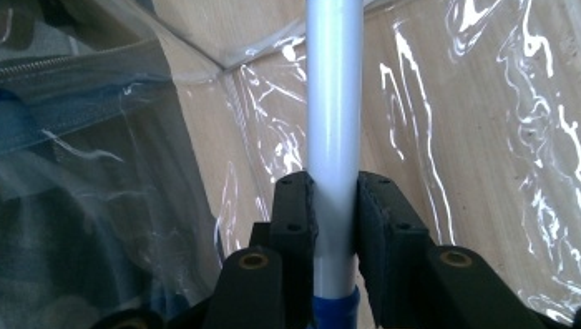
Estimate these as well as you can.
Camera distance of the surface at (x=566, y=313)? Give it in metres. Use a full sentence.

Measured from the camera, the surface at (x=566, y=313) is 0.186 m away.

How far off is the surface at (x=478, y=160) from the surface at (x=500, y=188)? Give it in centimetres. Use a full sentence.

The actual distance between the surface at (x=500, y=188) and the surface at (x=478, y=160) is close to 1.9 cm.

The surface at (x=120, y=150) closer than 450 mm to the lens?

Yep

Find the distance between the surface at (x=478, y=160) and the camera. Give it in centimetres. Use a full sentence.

The surface at (x=478, y=160) lies at roughly 19.8 cm from the camera.

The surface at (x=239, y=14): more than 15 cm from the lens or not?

Yep

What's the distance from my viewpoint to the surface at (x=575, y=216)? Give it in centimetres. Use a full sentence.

From where the picture was taken, the surface at (x=575, y=216) is about 18.6 cm away.

